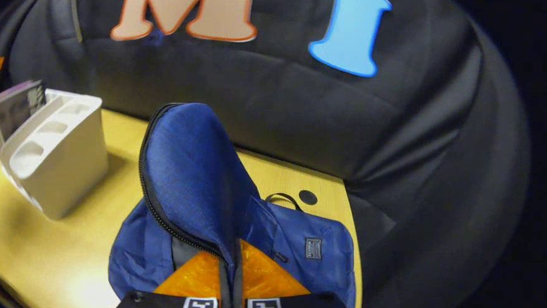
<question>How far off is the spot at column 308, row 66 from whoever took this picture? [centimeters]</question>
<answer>Looks like 37.4 cm.</answer>
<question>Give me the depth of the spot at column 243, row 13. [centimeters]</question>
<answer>It's 29.9 cm away.</answer>
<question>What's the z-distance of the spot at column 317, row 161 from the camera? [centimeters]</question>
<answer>The camera is 55.1 cm from the spot at column 317, row 161.</answer>
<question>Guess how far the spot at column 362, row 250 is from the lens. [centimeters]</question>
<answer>Somewhere near 56.1 cm.</answer>
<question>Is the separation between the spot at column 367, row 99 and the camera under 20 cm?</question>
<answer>no</answer>
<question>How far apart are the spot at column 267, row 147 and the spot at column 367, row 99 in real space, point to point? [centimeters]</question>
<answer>My estimate is 29.5 cm.</answer>
